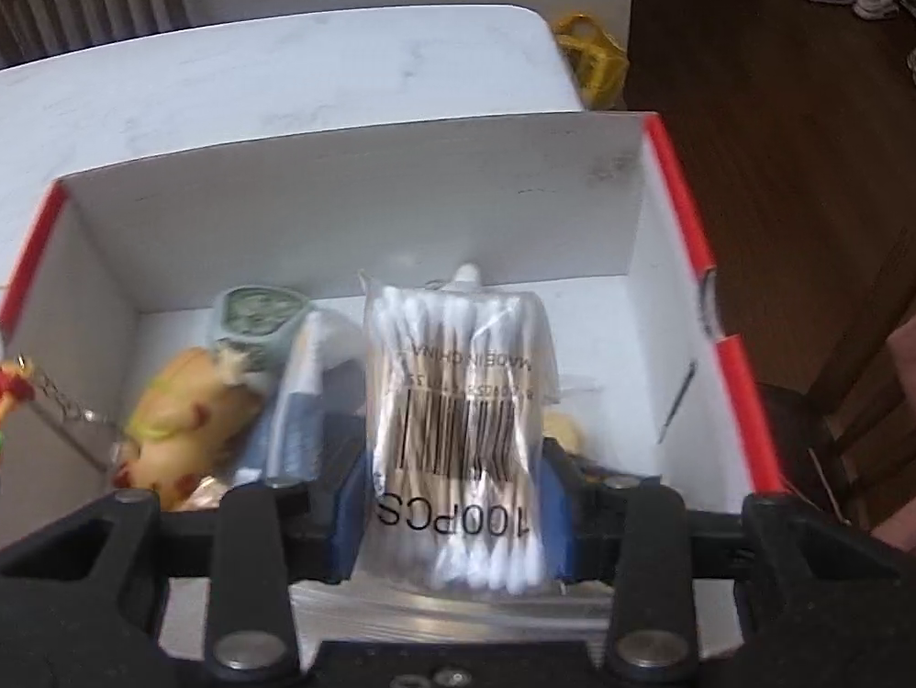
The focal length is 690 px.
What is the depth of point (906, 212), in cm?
137.6
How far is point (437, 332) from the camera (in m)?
0.149
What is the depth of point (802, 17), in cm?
192.9
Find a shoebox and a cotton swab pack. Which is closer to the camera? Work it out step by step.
Shoebox: at (341, 199), depth ≈ 31.2 cm
Cotton swab pack: at (456, 429), depth ≈ 14.0 cm
Comparison: 14.0 < 31.2
Closer: cotton swab pack
